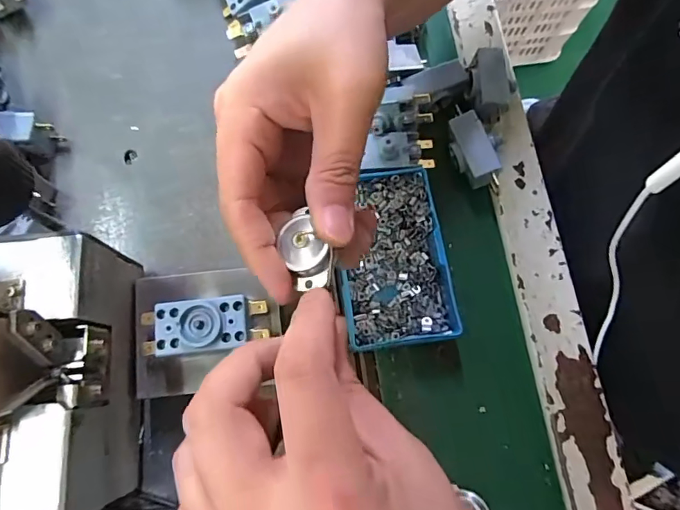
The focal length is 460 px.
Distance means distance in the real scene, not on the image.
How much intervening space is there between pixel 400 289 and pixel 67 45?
28.9 cm

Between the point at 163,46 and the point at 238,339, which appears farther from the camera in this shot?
the point at 163,46

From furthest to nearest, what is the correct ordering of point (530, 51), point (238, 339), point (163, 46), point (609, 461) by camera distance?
point (530, 51)
point (163, 46)
point (609, 461)
point (238, 339)

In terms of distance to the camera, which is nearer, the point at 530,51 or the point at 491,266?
the point at 491,266

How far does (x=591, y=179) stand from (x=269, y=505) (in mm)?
306

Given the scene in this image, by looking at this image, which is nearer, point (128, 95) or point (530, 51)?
point (128, 95)

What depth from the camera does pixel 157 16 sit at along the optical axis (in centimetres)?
32.5

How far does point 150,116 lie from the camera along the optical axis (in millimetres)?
309

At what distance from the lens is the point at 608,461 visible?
0.290 meters

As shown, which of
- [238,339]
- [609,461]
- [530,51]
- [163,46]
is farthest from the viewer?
[530,51]

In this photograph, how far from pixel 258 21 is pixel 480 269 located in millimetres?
225

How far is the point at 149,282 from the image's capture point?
0.256 m

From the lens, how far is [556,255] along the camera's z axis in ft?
1.063

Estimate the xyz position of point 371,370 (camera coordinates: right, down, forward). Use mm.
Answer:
(20, 76, 305)

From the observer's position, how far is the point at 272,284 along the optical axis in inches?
7.13

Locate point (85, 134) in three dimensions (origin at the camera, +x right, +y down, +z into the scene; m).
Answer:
(-0.173, -0.082, 0.303)

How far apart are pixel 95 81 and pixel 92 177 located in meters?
0.072

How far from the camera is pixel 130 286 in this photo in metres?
0.257

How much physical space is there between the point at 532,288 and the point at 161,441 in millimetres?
252

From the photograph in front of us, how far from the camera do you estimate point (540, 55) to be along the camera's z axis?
112.0cm

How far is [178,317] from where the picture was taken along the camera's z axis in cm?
23.1

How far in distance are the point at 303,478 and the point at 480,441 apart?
202 millimetres

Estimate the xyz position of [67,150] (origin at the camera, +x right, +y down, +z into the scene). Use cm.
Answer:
(-18.4, -7.1, 30.0)
